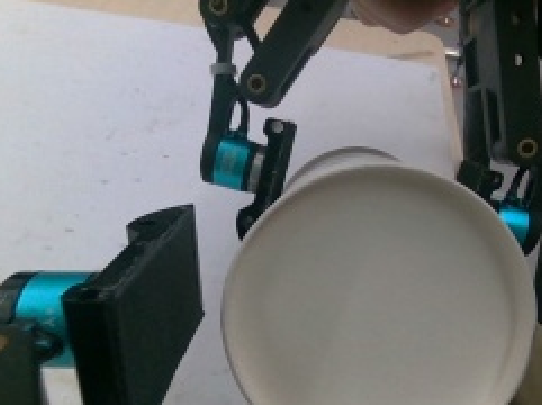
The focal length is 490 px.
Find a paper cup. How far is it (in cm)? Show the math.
Location: (378, 309)
Edges: (241, 247), (516, 385)
Size in the image = √((516 - 241)² + (385 - 247)²) = 308 px
Actual size ≈ 5.2 cm
Depth = focal length · actual size / size in the image = 490 · 5.2 / 308 = 8.3 cm
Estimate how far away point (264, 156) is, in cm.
14.5
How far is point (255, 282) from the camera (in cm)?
8.1
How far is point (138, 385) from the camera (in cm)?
7.7
